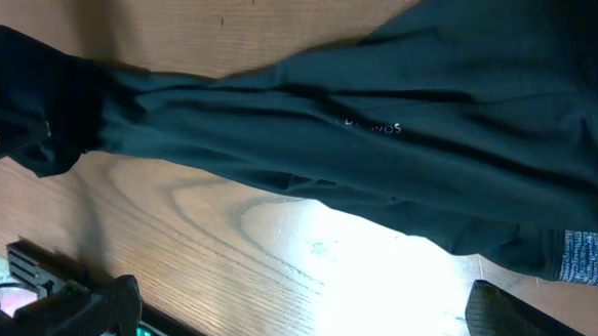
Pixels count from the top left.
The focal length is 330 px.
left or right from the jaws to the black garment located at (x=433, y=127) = right
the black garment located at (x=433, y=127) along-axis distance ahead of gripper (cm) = 15.0
